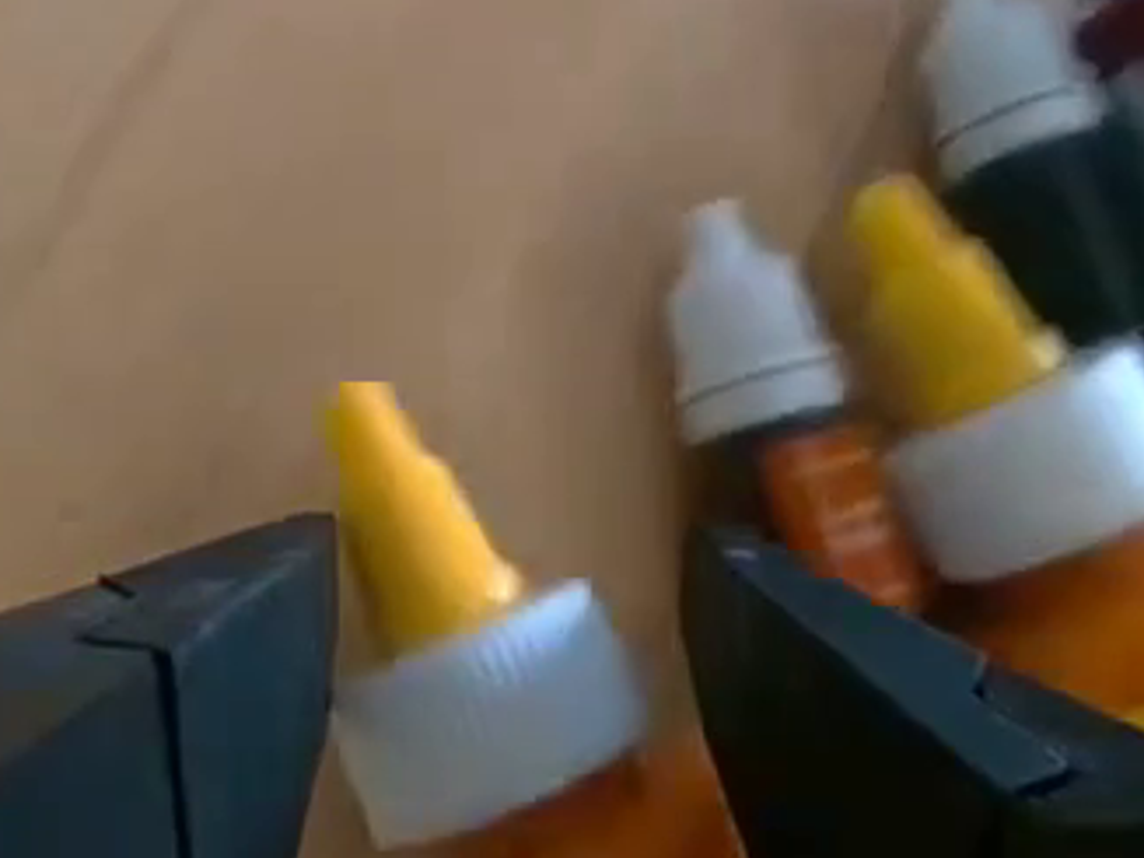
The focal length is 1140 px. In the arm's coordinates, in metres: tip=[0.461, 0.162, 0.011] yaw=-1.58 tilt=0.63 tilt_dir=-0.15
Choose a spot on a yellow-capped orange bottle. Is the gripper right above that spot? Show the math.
Yellow-capped orange bottle: pixel (467, 737)
Spot straight below the gripper: (526, 565)
Gap right in the picture ~ -0.007 m
Gap up in the picture ~ -0.015 m
Picture right, in the arm's axes = (cos(yaw), sin(yaw)) = (cos(-1.58), sin(-1.58)) = (-0.009, -1.000)
Picture up, in the arm's axes = (-sin(yaw), cos(yaw)) = (1.000, -0.009)
Move = gap right * picture right + gap up * picture up = -0.007 * (-0.009, -1.000) + (-0.015) * (1.000, -0.009) = (-0.015, 0.007) m
Target = tip + move = (0.461, 0.162) + (-0.015, 0.007) = (0.446, 0.169) m
Length of the move = sqrt((-0.015)**2 + 0.007**2) = 0.017 m
Lined up (within 0.02 m)? 0.017 < 0.02, so yes
